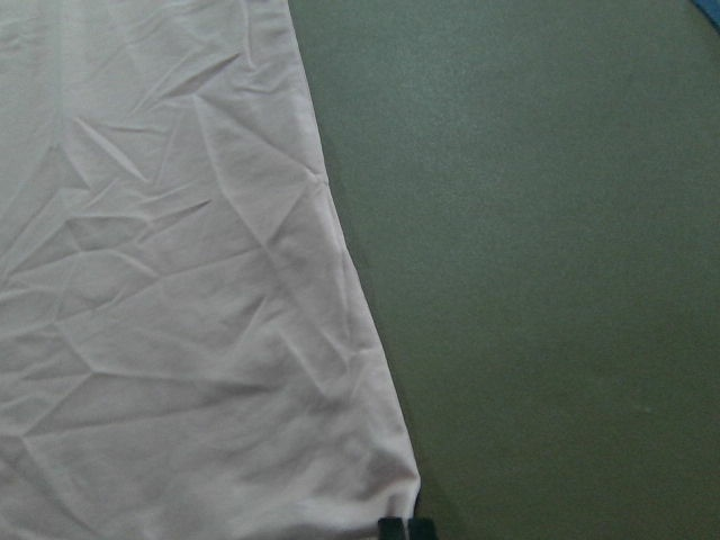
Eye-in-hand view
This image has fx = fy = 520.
distance from camera to the spot at pixel (x=590, y=365): 16.9 centimeters
the spot at pixel (x=314, y=439) depth value: 17.1 centimeters
the spot at pixel (x=590, y=365) distance from the spot at pixel (x=699, y=50): 13.8 centimeters
distance camera to the spot at pixel (x=699, y=50): 20.6 centimeters
the spot at pixel (x=317, y=338) z distance from camera: 18.3 centimeters
sensor-to-spot at pixel (x=110, y=390) distance: 18.8 centimeters
distance between the spot at pixel (x=168, y=475) and the spot at pixel (x=578, y=268): 15.6 centimeters
